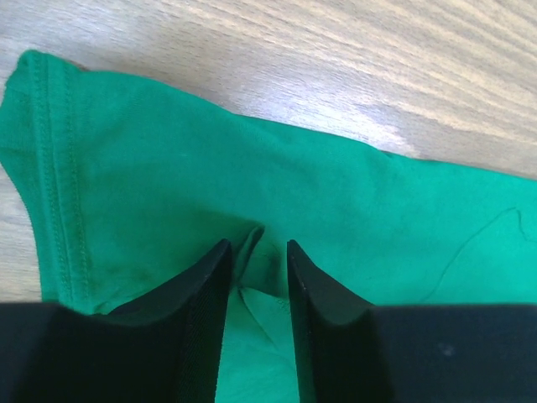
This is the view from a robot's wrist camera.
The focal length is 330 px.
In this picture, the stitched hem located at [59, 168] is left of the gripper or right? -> left
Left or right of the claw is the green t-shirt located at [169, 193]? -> left
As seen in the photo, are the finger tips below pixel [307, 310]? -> no
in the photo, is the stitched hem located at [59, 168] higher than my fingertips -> yes
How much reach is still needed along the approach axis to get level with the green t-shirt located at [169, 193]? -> 11 millimeters
